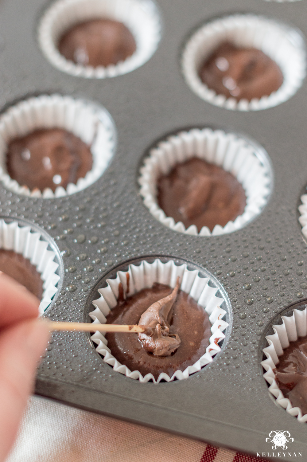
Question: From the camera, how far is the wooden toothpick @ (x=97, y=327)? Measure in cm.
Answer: About 28.7 centimeters from the camera.

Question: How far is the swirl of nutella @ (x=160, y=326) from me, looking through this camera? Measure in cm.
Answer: Somewhere near 31.7 centimeters.

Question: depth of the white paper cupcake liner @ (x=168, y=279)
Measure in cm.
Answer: It's 35.1 centimeters away.

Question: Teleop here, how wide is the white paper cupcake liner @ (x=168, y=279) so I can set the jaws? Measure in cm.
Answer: Approximately 7.3 centimeters.

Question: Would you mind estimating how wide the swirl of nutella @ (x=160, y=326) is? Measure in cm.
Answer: About 2.1 centimeters.

